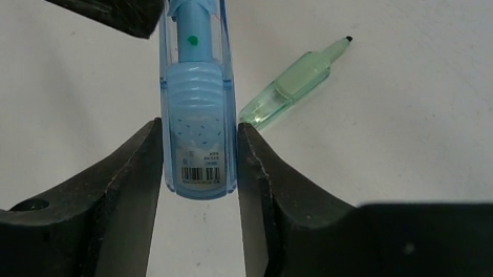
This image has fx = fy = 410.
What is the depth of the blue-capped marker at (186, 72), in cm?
14.4
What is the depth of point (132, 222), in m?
0.095
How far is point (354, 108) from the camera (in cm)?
32.6
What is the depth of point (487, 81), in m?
0.315
